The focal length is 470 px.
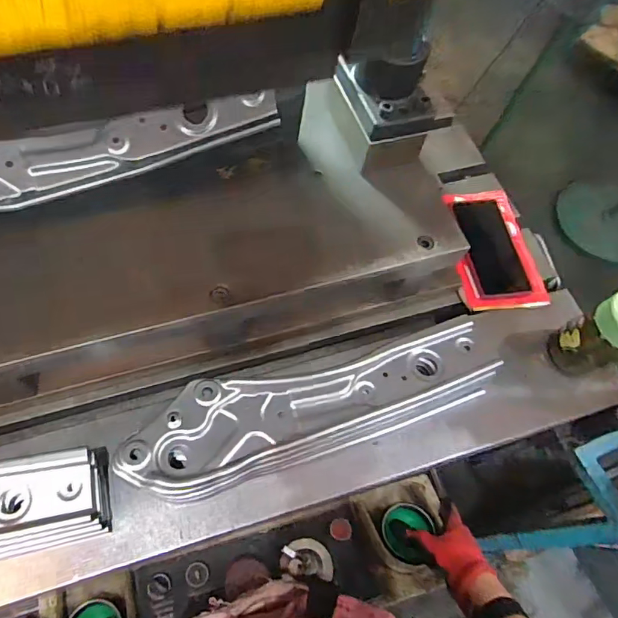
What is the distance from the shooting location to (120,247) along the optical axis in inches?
20.26

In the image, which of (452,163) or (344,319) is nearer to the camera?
(344,319)

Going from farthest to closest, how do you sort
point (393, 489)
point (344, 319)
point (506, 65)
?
point (506, 65), point (393, 489), point (344, 319)

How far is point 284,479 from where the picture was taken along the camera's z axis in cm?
53.9

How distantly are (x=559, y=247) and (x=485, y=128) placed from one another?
0.65 metres

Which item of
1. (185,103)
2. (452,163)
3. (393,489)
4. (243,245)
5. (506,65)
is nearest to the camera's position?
(185,103)

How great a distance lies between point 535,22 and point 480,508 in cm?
177.6

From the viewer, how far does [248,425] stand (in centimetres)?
50.6

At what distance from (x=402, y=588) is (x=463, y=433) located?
8.79 inches

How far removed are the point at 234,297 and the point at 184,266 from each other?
0.226 ft

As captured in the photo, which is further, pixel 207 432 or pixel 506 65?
pixel 506 65

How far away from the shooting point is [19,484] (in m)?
0.46

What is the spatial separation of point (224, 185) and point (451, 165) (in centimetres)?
44.0

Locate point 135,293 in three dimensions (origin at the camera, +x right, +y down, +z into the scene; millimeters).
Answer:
(-193, -17, 504)

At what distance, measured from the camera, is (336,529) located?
0.65 metres

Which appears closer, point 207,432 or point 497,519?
point 207,432

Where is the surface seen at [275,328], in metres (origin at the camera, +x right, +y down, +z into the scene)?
(-0.044, 0.025, 0.576)

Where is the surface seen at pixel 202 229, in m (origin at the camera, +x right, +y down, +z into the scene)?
(-0.124, -0.090, 0.539)

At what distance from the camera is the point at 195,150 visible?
491mm

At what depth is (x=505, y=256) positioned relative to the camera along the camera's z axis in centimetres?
74.8

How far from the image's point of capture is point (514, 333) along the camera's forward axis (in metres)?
0.68

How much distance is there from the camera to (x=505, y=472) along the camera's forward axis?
146.3 cm

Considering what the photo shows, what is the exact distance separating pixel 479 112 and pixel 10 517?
240.1cm
